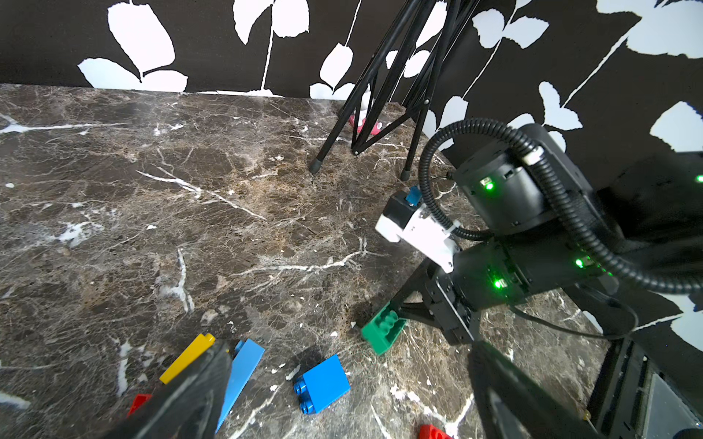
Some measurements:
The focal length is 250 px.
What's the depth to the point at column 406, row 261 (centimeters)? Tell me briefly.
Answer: 40.0 cm from the camera.
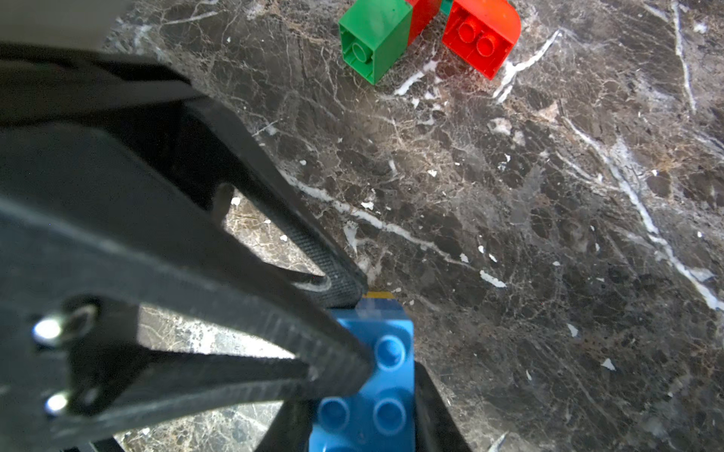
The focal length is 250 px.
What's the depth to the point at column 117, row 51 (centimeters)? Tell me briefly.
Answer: 20.5 cm from the camera.
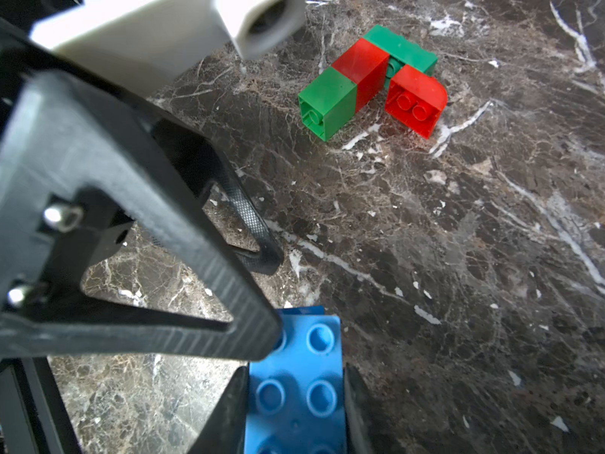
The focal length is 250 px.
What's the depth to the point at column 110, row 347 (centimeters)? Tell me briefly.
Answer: 6.6 cm from the camera.
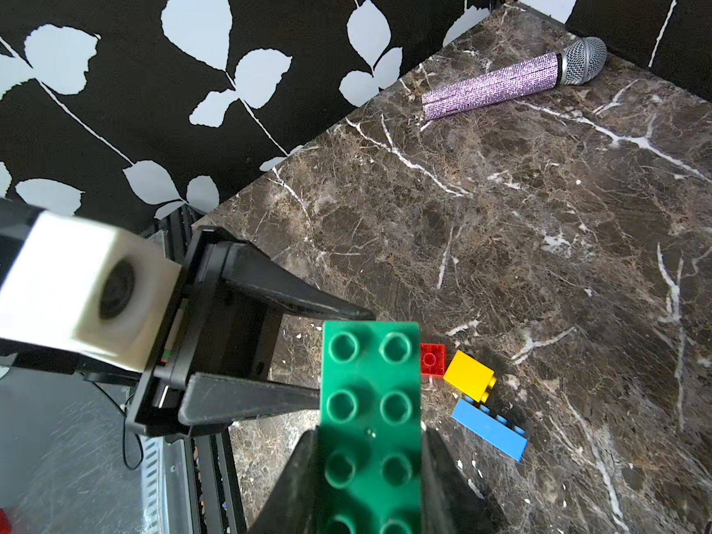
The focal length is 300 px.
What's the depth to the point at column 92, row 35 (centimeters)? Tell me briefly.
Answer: 41.3 cm from the camera.
